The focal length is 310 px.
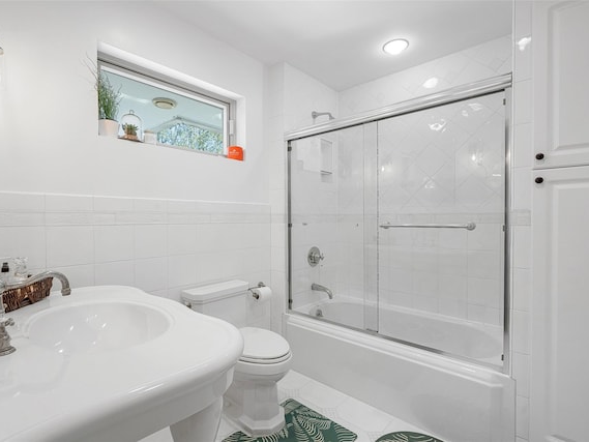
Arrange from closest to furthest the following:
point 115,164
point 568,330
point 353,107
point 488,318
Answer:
point 568,330 → point 115,164 → point 488,318 → point 353,107

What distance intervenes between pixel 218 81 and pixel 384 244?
1.58 meters

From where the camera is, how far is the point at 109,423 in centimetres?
52

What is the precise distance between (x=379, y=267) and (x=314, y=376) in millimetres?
849

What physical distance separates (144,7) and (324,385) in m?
2.47

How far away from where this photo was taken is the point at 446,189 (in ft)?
6.77

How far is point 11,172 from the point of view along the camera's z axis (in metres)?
1.25

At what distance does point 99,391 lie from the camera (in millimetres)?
549

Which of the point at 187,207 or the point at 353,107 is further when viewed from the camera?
the point at 353,107

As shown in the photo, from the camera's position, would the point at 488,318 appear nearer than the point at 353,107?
Yes

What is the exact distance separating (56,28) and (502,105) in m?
2.07

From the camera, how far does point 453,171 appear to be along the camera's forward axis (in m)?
2.00

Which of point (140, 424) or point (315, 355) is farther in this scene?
point (315, 355)

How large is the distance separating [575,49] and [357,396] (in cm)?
193

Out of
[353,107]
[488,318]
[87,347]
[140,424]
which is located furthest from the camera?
[353,107]

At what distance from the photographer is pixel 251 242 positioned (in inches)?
89.0

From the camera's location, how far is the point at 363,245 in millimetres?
2232

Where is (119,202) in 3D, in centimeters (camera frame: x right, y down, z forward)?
(-89, -9, 156)

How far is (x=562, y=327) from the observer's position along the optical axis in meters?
1.25

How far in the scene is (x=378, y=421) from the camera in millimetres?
1665

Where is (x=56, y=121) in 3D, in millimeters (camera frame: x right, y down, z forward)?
(-1073, -447, 1376)

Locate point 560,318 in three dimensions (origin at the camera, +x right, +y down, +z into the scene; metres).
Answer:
(1.04, 0.38, 1.26)

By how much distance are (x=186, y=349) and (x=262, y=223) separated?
1654 mm
